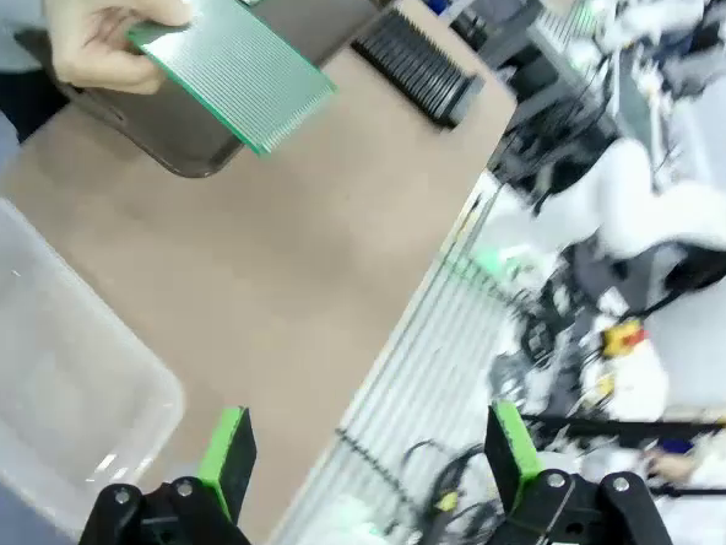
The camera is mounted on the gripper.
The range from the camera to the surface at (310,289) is 62.7 centimeters.
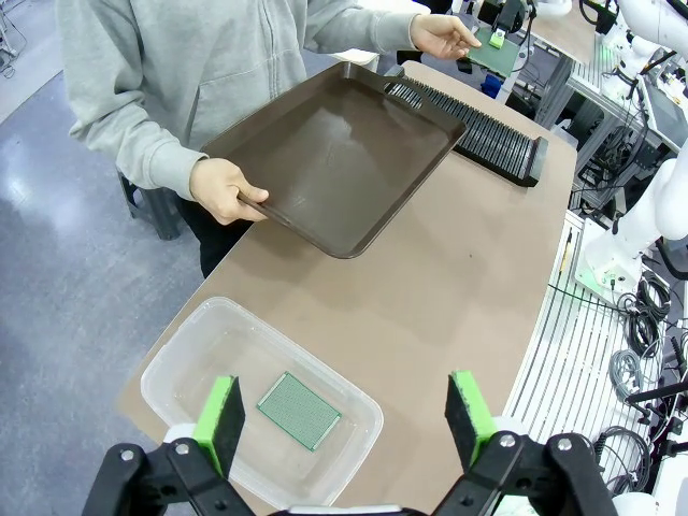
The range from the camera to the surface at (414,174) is 60.7 centimeters.
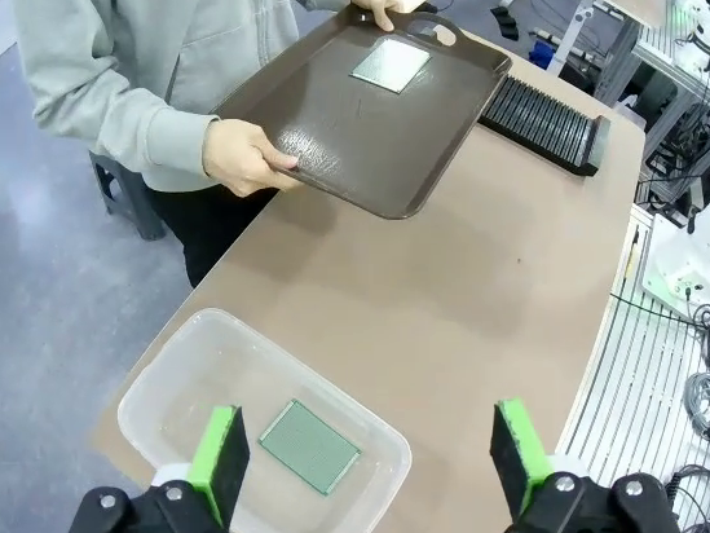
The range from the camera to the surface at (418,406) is 63.9 centimeters.
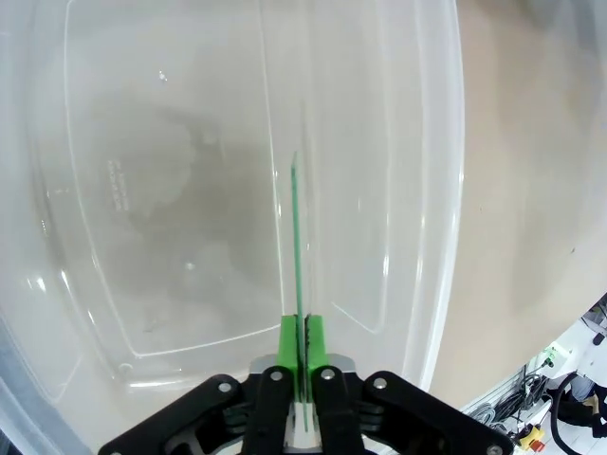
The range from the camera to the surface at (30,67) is 12.8 centimeters.
